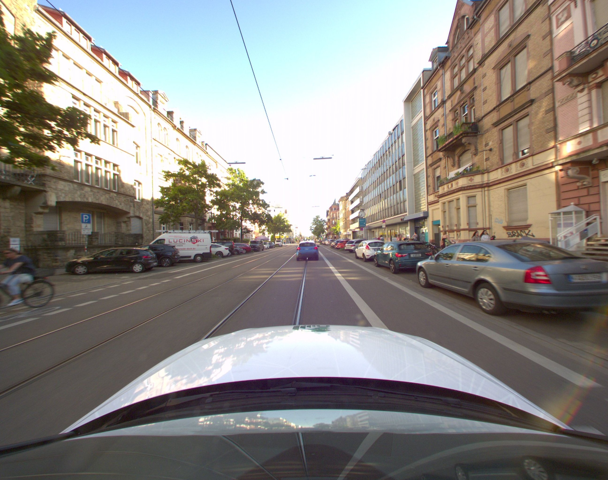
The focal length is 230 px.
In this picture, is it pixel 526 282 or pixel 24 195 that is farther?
pixel 24 195

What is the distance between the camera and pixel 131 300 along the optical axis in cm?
631

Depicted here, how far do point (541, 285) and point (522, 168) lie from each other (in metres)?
13.4

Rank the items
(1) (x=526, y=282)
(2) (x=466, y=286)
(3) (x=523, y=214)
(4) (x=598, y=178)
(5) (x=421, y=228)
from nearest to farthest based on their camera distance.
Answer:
(1) (x=526, y=282) → (2) (x=466, y=286) → (4) (x=598, y=178) → (3) (x=523, y=214) → (5) (x=421, y=228)

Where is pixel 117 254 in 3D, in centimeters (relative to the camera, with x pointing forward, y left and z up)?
(1268, 1062, -89)

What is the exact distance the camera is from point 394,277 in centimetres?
892

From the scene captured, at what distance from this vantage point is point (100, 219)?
761 inches

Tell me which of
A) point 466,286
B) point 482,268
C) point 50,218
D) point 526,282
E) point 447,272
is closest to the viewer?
point 526,282

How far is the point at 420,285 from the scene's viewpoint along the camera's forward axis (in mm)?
7341

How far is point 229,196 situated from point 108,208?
995 centimetres

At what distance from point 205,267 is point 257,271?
523 cm

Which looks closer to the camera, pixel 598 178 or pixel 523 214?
pixel 598 178

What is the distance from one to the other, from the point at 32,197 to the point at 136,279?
1061cm

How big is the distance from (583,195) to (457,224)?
7.29 metres

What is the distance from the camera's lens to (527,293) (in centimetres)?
384

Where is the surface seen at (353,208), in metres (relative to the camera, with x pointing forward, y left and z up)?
(63.39, -12.66, 8.39)

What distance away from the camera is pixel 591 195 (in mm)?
9873

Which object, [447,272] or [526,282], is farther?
[447,272]

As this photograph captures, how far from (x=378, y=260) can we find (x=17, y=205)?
847 inches

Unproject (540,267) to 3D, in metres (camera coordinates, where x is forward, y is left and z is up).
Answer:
(3.79, -3.87, -0.47)

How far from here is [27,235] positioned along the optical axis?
14022 millimetres

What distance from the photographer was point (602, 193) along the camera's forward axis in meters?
9.62

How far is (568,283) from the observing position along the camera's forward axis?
369 centimetres
